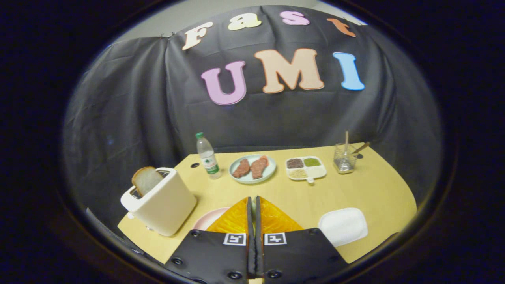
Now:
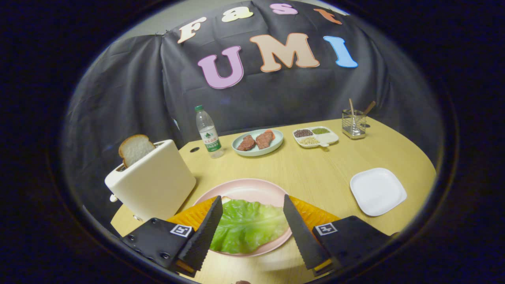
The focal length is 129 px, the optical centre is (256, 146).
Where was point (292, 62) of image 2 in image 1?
[296, 83]
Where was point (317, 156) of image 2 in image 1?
[301, 189]
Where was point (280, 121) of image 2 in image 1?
[278, 143]
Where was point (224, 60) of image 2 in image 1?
[227, 75]
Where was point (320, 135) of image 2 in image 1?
[310, 168]
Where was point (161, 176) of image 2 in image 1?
[169, 202]
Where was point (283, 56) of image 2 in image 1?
[287, 76]
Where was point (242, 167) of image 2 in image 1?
[236, 193]
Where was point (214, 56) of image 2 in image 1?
[218, 69]
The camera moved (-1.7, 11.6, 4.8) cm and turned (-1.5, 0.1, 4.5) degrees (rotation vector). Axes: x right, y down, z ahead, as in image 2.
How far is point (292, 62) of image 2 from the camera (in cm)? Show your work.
In image 1: (296, 83)
Lens distortion: too large to triangulate
Estimated depth ≈ 59.3 cm
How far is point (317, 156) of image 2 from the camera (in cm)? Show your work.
In image 1: (301, 189)
Lens distortion: too large to triangulate
Estimated depth ≈ 36.5 cm
